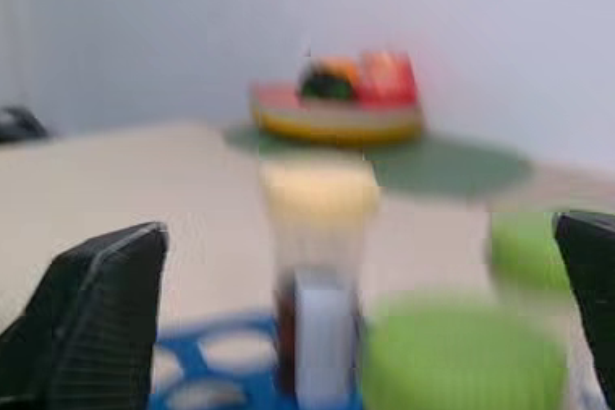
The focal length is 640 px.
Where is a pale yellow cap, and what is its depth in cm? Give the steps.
Location: (308, 188)
Endpoints: (264, 190), (379, 190)
Size in the image = 379 - 264 = 115 px
Physical size ≈ 3.4 cm
Depth = focal length · physical size / size in the image = 640 · 3.4 / 115 = 18.9 cm
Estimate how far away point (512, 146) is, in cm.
65.2
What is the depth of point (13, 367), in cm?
6.3
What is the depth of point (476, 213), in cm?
49.9
